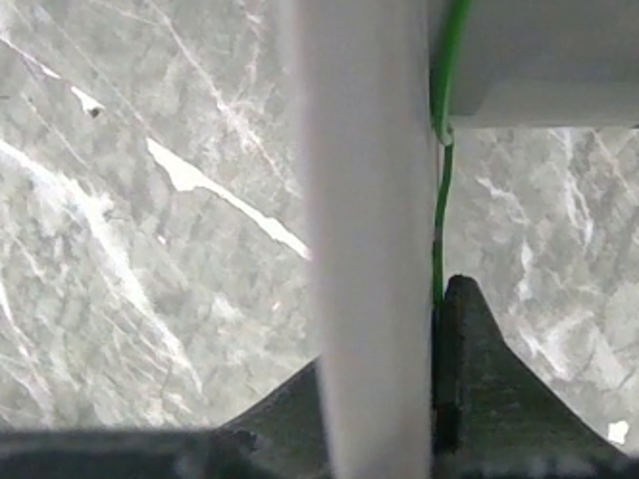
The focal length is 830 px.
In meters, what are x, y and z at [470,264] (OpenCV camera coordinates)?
(0.047, 0.008, 0.253)

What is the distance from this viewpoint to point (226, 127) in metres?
0.267

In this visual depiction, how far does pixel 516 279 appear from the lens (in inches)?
9.82

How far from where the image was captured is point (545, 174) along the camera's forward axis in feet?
0.765

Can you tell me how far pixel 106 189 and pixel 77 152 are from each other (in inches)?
0.59

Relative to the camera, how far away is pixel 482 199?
24.4 centimetres

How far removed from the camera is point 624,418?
254 millimetres

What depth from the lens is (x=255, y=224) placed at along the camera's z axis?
0.907 ft

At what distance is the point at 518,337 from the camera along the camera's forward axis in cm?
25.6

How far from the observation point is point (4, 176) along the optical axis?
30.7cm

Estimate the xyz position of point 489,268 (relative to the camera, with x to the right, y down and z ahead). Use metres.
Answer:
(0.053, 0.009, 0.251)

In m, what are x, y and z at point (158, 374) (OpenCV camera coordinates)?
(-0.055, 0.048, 0.316)

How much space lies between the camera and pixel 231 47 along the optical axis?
25.6 cm

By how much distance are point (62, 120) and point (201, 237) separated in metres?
0.059
